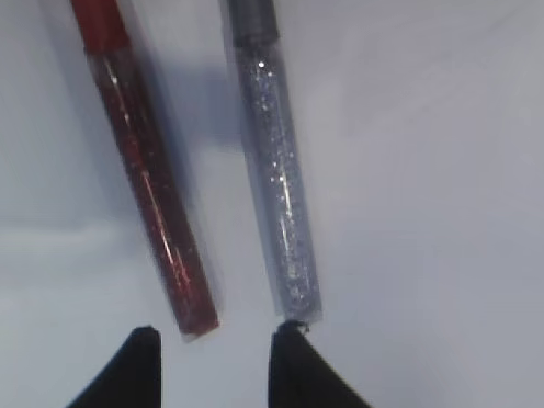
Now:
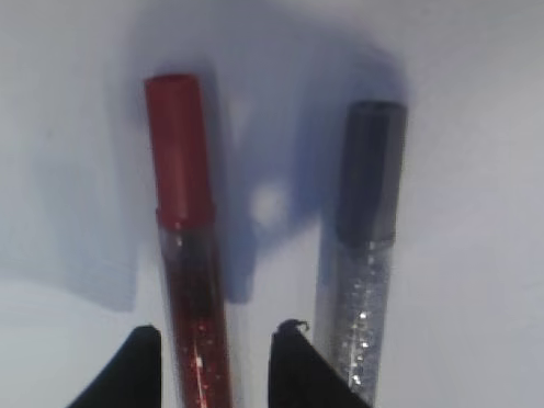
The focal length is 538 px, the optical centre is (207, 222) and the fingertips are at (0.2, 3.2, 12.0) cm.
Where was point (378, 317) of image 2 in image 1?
[289, 128]
